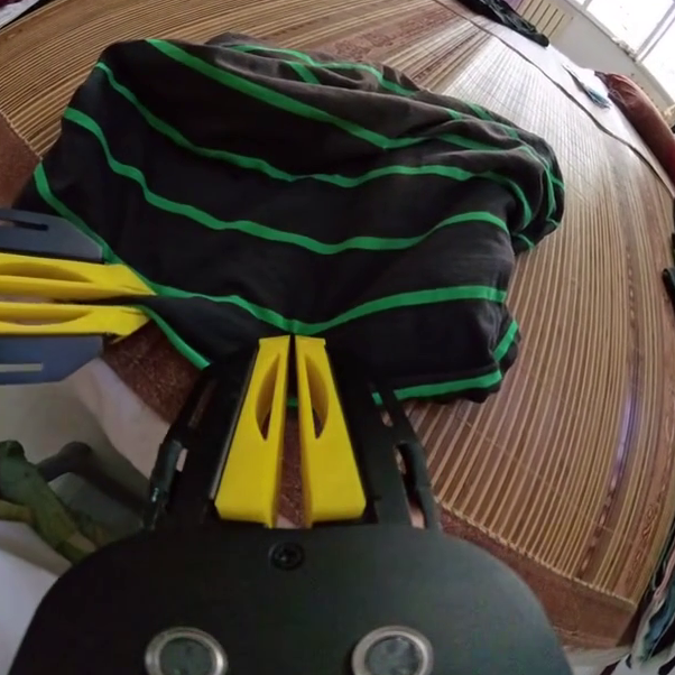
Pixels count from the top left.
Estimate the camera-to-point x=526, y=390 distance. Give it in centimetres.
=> 26 cm from the camera.
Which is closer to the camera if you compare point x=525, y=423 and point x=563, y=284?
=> point x=525, y=423
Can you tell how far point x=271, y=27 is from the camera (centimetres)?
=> About 32 cm.
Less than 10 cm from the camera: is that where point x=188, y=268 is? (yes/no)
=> no
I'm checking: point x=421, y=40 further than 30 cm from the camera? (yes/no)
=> yes
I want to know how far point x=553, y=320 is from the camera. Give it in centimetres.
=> The depth is 30 cm.
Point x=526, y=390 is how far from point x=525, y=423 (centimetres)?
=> About 3 cm.
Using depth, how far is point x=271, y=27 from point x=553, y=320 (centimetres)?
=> I get 54 cm.
